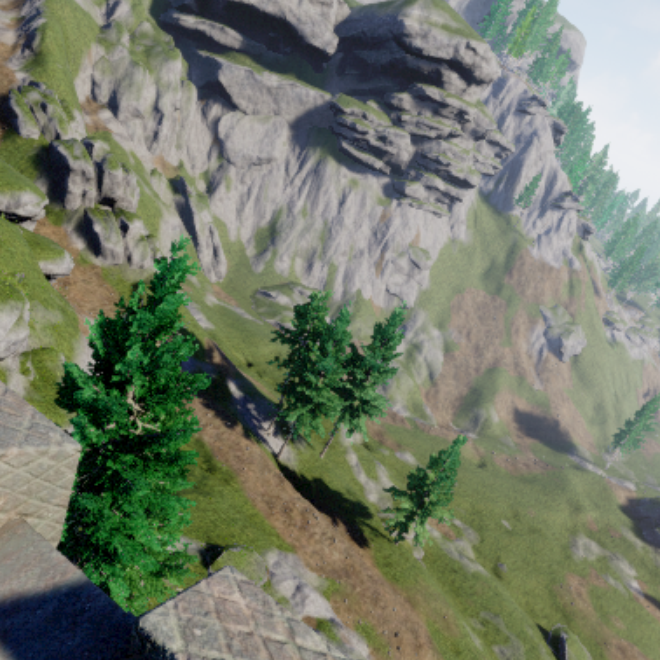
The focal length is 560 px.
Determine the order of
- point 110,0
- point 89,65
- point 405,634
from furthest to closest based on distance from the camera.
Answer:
point 110,0
point 89,65
point 405,634

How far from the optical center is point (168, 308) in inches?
501

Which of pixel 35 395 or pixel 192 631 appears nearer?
pixel 192 631

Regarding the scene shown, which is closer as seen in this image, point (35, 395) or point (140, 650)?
point (140, 650)

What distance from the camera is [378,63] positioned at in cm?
8219

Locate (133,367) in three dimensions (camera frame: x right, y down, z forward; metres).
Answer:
(-4.59, 0.89, 12.58)

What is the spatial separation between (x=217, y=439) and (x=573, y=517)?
160ft

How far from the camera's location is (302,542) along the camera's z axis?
35.5m

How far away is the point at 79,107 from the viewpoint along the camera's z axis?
198ft

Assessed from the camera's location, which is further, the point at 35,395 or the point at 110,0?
the point at 110,0

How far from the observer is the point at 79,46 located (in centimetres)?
6606

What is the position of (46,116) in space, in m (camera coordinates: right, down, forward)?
(-26.11, -19.45, 49.96)

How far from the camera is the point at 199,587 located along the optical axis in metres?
3.68

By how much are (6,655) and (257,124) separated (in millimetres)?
83055

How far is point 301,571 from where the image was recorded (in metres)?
33.0

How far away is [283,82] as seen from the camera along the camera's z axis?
7912 cm

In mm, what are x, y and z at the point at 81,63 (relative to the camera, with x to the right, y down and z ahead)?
(-30176, -31881, 66357)

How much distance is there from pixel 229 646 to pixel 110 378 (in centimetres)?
1175

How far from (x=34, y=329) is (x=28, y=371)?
3.62 m

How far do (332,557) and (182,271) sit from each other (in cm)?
2833

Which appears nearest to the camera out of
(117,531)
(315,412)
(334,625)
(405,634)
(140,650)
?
(140,650)

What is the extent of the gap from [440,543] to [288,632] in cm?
4949

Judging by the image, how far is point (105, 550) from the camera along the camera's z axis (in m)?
14.2
